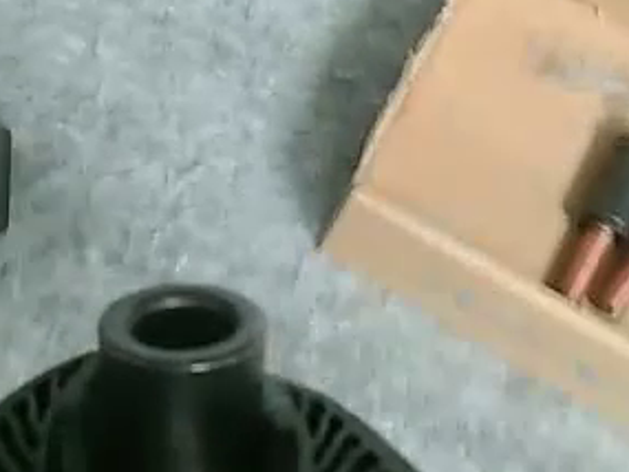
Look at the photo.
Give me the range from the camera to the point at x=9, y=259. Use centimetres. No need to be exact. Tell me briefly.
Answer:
Around 31 centimeters.
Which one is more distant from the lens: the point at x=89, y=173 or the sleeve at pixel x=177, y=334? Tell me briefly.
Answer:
The point at x=89, y=173 is farther.
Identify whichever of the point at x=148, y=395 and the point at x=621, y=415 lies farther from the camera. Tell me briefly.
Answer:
That would be the point at x=621, y=415.
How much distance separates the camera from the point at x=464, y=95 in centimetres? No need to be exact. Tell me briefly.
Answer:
Looks like 37 centimeters.
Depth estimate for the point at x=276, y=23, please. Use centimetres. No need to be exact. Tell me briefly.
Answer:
The camera is 37 centimeters from the point at x=276, y=23.
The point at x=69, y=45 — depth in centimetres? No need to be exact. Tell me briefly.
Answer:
Roughly 34 centimeters.
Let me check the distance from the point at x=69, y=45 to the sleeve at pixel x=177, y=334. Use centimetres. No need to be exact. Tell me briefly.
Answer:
About 25 centimeters, straight-line.
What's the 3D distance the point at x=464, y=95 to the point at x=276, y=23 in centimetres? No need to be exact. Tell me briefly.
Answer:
About 7 centimeters, straight-line.
